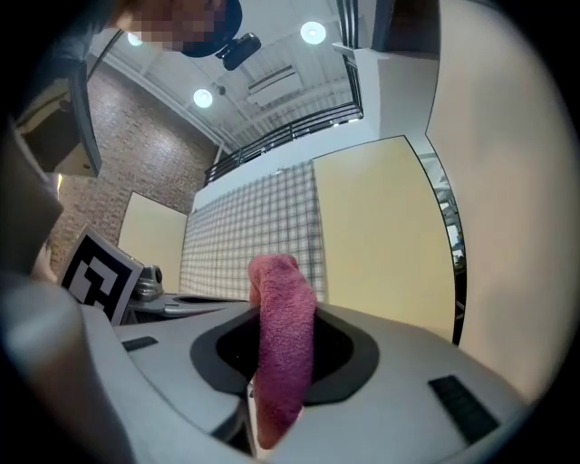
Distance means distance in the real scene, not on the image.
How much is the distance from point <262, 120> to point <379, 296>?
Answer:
About 3886 mm.
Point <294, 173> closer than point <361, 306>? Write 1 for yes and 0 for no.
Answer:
0
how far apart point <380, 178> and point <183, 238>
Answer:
About 2090 mm.
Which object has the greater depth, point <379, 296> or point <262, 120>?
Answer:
Point <262, 120>.
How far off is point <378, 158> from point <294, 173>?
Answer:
About 534 mm.
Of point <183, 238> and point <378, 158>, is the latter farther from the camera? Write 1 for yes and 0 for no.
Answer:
0
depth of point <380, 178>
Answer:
About 621 mm.
